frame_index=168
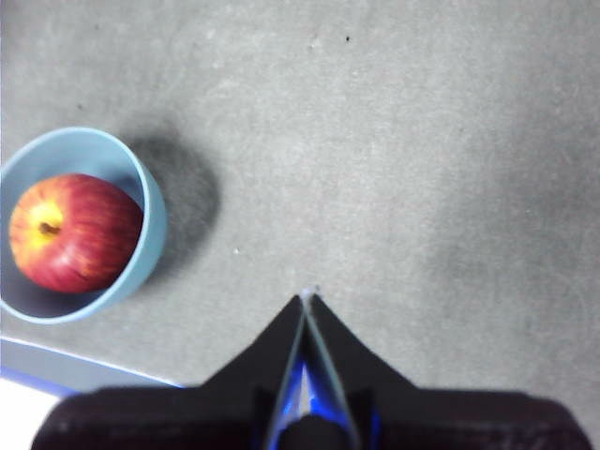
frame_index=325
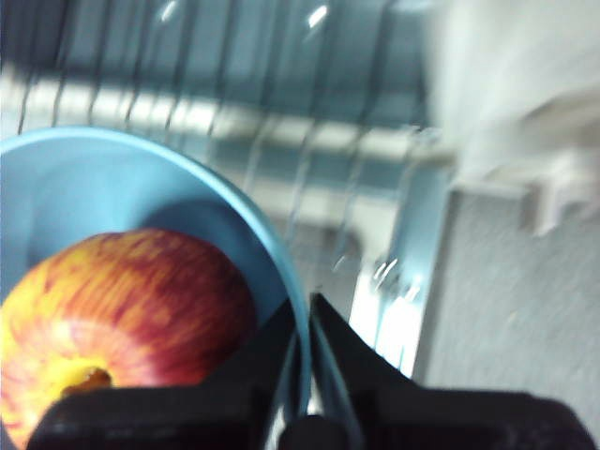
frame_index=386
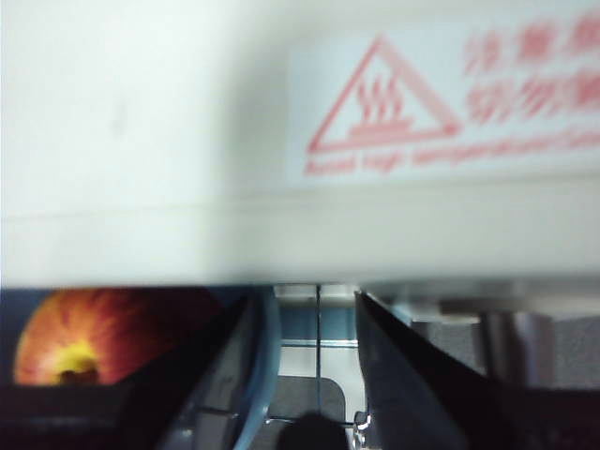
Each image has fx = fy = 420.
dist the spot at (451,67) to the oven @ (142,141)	0.05 m
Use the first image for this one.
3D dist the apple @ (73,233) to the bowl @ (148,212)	0.04 m
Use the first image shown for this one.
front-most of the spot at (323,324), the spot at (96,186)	the spot at (323,324)
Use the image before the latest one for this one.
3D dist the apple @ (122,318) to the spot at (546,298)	0.20 m
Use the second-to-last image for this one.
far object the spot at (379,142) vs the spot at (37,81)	the spot at (37,81)
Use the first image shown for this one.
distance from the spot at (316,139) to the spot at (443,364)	0.16 m
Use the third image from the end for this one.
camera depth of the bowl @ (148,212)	0.25 m
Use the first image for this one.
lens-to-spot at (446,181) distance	0.26 m
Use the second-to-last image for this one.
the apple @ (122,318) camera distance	0.11 m
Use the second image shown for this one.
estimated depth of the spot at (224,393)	0.06 m
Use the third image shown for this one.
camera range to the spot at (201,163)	0.08 m
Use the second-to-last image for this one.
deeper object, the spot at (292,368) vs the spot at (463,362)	the spot at (463,362)
